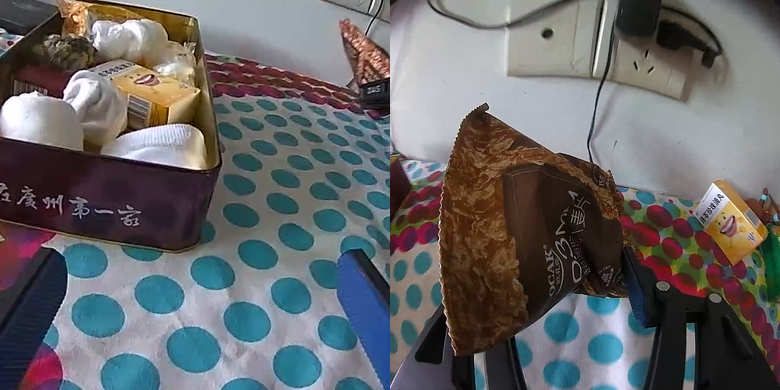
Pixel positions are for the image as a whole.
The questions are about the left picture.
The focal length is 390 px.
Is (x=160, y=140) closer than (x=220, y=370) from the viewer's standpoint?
No

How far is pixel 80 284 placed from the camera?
18.1cm

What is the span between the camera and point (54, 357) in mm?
148

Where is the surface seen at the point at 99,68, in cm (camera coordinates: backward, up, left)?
(-29.3, 10.0, 7.7)

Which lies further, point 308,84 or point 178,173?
point 308,84

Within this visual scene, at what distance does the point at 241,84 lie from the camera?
442 millimetres

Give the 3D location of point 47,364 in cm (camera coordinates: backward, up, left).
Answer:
(-14.4, -7.3, 6.1)

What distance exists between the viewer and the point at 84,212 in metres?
0.194

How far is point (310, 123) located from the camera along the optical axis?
394 mm

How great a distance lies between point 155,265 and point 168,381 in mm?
67

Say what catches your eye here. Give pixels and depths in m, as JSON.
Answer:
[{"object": "dotted cloth", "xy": [269, 336], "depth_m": 0.180}, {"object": "dark maroon tin", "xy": [80, 192], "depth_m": 0.185}]

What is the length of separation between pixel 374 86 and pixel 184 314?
0.840ft

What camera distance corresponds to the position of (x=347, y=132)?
397mm

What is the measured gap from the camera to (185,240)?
0.210m

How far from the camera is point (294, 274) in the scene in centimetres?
21.7

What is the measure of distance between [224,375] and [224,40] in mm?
467

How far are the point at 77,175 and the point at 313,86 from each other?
0.407m
